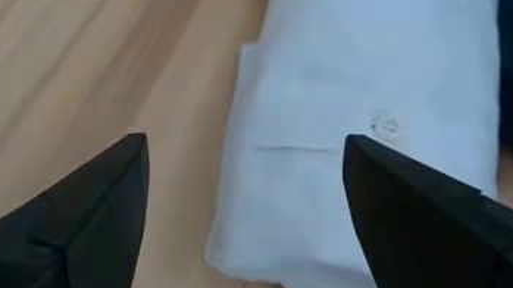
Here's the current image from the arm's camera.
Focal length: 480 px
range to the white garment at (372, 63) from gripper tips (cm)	14
